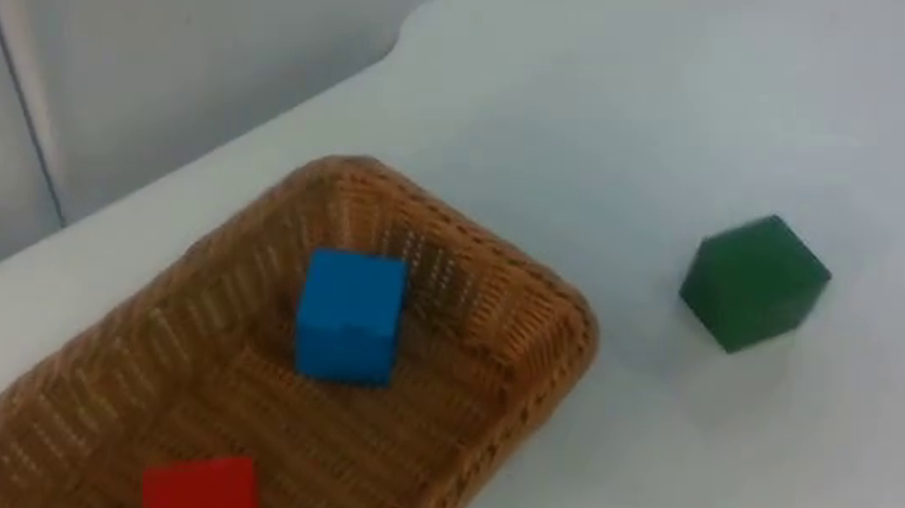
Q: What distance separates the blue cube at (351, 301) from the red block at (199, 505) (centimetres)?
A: Approximately 12.8cm
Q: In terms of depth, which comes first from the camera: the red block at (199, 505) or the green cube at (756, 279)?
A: The red block
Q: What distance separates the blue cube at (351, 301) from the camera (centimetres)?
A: Approximately 51.7cm
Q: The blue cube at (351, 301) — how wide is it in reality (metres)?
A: Approximately 0.050m
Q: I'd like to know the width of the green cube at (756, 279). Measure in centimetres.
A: Approximately 6.7cm
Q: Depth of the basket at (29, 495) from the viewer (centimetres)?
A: Approximately 49.9cm
